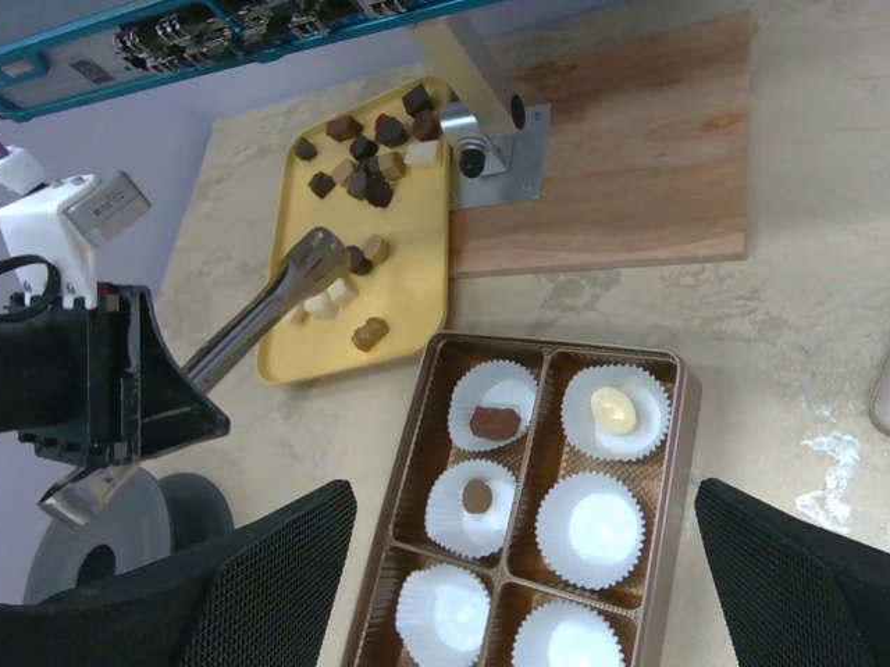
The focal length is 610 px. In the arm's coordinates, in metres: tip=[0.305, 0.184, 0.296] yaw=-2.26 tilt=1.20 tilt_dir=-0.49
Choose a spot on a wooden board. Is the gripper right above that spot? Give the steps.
Wooden board: pixel (640, 204)
Where the gripper would land: (725, 557)
Gap right in the image ≈ -0.031 m
Gap up in the image ≈ 0.265 m
Image right, in the arm's axes = (cos(yaw), sin(yaw)) = (cos(-2.26), sin(-2.26)) = (-0.636, -0.772)
Image up, in the arm's axes = (-sin(yaw), cos(yaw)) = (0.772, -0.636)
Move = gap right · image right + gap up · image up = -0.031 · (-0.636, -0.772) + 0.265 · (0.772, -0.636) = (0.224, -0.145) m
Target = tip + move = (0.305, 0.184) + (0.224, -0.145) = (0.529, 0.039) m
Distance to move = √(0.224² + (-0.145)²) = 0.267 m
Lined up (within 0.02 m)? 0.267 ≥ 0.02, so no
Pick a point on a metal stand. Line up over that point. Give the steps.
Metal stand: pixel (492, 131)
Where the gripper would land: (725, 557)
Gap right in the image ≈ -0.130 m
Gap up in the image ≈ 0.331 m
Image right, in the arm's axes = (cos(yaw), sin(yaw)) = (cos(-2.26), sin(-2.26)) = (-0.636, -0.772)
Image up, in the arm's axes = (-sin(yaw), cos(yaw)) = (0.772, -0.636)
Move = gap right · image right + gap up · image up = -0.130 · (-0.636, -0.772) + 0.331 · (0.772, -0.636) = (0.338, -0.110) m
Target = tip + move = (0.305, 0.184) + (0.338, -0.110) = (0.643, 0.074) m
Distance to move = √(0.338² + (-0.110)²) = 0.355 m
Already lined up (within 0.02 m)? 0.355 ≥ 0.02, so no
